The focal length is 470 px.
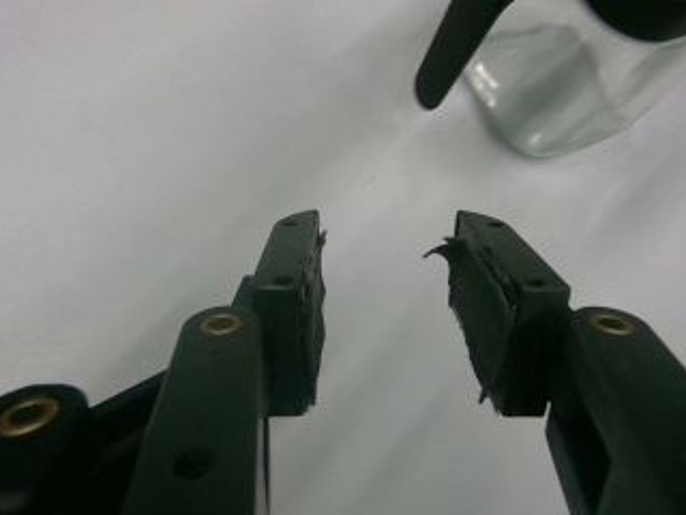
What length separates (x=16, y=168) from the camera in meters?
0.170

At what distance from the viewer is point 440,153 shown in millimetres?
202

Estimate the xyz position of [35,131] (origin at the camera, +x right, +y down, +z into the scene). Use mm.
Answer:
(-115, -47, 176)

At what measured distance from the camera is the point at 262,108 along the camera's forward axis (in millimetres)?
196

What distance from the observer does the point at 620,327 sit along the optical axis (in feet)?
0.236

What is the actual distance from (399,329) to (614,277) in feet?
0.318

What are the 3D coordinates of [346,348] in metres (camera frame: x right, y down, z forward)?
(0.001, 0.032, 0.162)

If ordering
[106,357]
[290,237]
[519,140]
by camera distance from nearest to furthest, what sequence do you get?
[290,237]
[106,357]
[519,140]

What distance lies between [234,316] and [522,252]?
54 millimetres

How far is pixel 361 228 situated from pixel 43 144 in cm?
12.3

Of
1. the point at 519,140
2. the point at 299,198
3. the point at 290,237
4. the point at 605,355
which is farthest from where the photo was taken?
the point at 519,140

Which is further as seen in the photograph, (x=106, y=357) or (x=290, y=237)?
(x=106, y=357)

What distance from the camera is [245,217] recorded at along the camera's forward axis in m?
0.176

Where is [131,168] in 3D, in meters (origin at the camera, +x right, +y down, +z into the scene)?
(-0.079, -0.034, 0.177)

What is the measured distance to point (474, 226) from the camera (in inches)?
3.94

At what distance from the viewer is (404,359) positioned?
163 millimetres

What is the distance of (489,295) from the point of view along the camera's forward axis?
8.6 centimetres

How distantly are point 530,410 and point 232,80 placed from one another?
0.176 m

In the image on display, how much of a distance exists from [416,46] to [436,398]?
16.5 centimetres

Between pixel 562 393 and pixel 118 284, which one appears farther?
pixel 118 284

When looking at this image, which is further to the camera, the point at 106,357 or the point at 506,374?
the point at 106,357

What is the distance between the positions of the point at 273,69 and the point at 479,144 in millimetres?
97

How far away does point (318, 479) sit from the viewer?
144 mm
